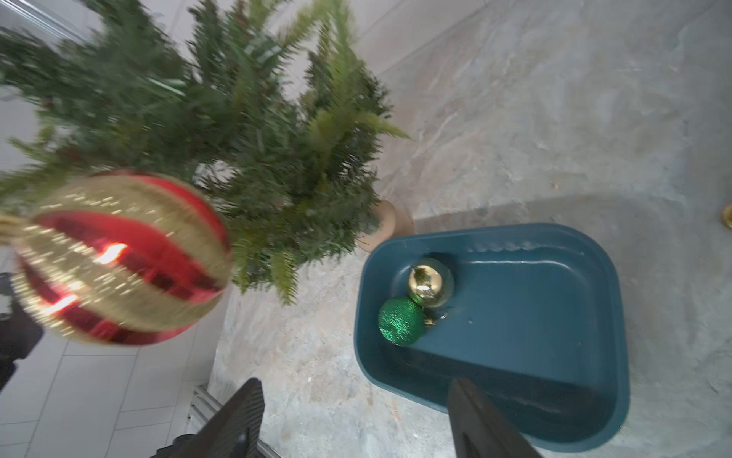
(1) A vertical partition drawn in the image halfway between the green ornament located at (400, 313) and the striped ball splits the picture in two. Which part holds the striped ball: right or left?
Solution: left
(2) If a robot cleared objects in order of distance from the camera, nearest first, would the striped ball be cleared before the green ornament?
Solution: yes
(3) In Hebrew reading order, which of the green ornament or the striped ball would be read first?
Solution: the green ornament
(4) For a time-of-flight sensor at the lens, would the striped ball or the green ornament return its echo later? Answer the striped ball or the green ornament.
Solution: the green ornament
